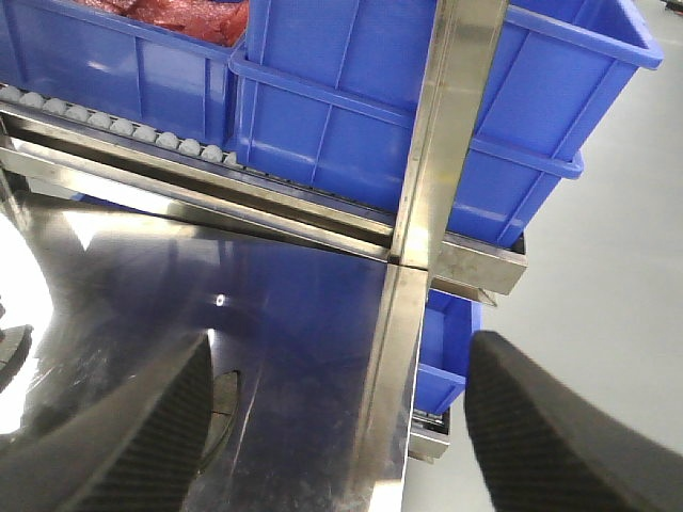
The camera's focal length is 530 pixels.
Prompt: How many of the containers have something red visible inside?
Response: Just one.

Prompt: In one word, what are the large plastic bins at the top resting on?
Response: Conveyor

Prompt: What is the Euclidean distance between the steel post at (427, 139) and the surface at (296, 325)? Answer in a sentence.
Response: The surface at (296, 325) lies at a distance from the steel post at (427, 139) of about 0.268 m.

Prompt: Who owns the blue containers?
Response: The photo can't show who owns them.

